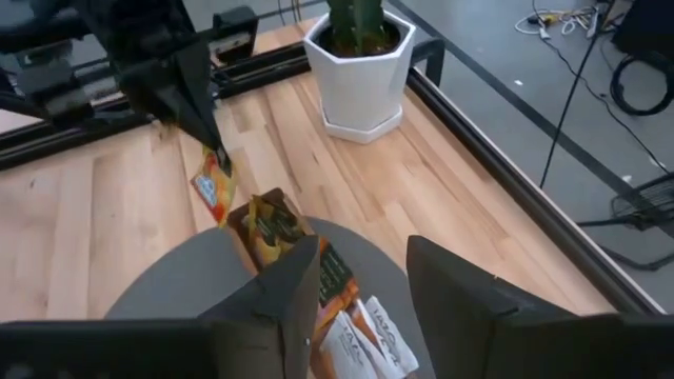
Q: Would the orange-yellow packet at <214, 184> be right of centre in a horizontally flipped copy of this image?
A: yes
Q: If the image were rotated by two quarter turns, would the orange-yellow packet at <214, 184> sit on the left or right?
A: right
